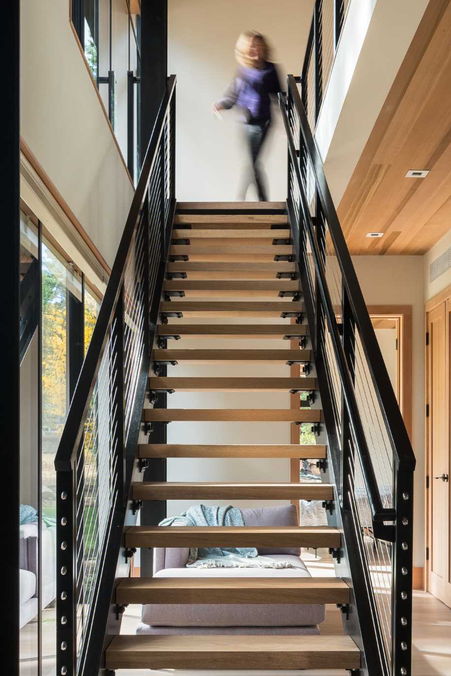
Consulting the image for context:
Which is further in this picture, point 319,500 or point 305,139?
point 305,139

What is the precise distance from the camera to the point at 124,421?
162 inches

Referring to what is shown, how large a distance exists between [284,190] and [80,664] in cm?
731

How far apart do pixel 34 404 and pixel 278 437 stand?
5314 mm

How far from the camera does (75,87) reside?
4.65m

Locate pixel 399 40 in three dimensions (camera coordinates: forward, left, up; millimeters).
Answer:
(4235, -759, 1302)

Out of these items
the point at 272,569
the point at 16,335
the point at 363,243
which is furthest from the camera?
the point at 363,243

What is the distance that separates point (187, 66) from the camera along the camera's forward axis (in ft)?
32.4

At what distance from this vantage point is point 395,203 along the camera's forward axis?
24.4 ft

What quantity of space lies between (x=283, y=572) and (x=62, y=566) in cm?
445

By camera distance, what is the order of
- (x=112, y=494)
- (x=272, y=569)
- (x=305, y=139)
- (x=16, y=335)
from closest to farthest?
(x=16, y=335) < (x=112, y=494) < (x=305, y=139) < (x=272, y=569)

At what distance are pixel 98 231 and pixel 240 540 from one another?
2.41 m

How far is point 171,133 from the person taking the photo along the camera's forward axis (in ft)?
24.3

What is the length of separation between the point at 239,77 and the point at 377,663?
5.43 m

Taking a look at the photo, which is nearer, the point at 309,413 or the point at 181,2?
the point at 309,413

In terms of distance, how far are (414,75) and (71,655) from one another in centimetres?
314

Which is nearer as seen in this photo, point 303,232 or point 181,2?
point 303,232

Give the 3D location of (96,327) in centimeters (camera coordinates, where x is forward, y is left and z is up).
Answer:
(332, 44, 4)

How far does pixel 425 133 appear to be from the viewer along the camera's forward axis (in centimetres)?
561

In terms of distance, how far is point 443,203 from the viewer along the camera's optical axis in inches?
294

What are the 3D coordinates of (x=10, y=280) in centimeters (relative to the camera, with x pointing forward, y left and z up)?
(237, 52, 14)

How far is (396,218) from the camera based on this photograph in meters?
7.98

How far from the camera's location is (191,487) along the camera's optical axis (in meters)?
3.95
